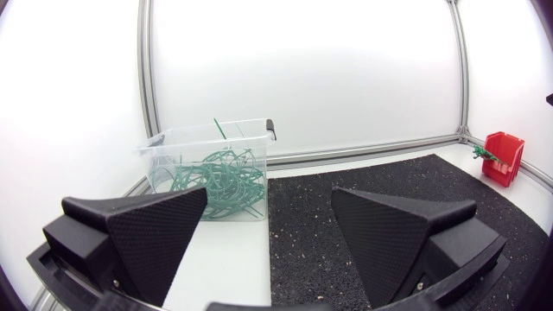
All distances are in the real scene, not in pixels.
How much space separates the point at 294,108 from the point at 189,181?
39.0 centimetres

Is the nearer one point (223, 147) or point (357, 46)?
point (223, 147)

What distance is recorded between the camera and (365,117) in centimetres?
61.5

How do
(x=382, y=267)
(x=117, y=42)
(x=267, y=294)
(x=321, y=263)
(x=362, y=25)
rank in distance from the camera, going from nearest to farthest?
(x=382, y=267) < (x=267, y=294) < (x=321, y=263) < (x=117, y=42) < (x=362, y=25)

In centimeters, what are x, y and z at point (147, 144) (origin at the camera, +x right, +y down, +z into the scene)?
(-26.9, 0.8, 37.7)

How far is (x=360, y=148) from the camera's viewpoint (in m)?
0.61

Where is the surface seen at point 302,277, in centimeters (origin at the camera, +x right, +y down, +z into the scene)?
(4.7, 18.4, 21.5)

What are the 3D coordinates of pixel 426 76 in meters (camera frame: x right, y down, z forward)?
(0.642, -0.262, 0.573)

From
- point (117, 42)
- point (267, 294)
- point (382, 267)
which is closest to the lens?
point (382, 267)

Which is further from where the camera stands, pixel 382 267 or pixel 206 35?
pixel 206 35

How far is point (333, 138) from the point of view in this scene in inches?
24.91

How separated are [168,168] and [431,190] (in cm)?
58.3

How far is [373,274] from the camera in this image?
5.8cm

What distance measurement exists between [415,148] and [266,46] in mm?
656

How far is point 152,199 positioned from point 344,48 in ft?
2.15

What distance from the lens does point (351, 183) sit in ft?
1.46

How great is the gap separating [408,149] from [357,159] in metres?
0.23

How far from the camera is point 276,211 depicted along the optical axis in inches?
14.75

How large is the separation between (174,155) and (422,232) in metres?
0.35

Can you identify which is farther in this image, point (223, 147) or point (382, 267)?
point (223, 147)

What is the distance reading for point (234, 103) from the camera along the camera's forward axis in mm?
595

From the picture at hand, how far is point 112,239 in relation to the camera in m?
0.04

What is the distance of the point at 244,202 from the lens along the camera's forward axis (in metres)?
0.35
